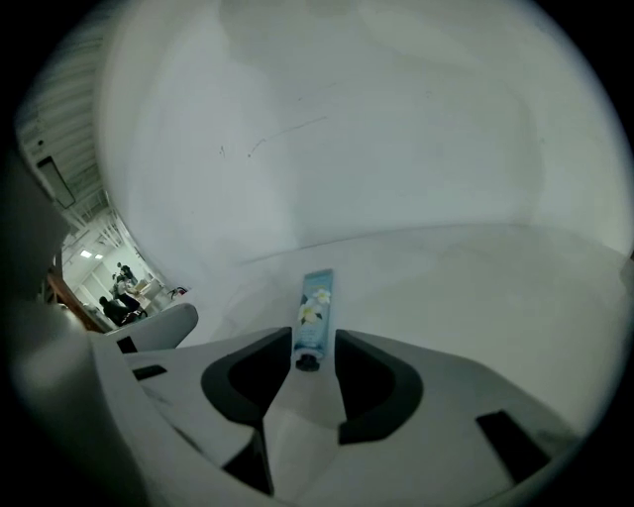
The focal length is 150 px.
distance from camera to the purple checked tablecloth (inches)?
I can't spot any purple checked tablecloth.
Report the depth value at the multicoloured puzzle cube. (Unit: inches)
I'd need a view that shows the multicoloured puzzle cube, and this one doesn't.
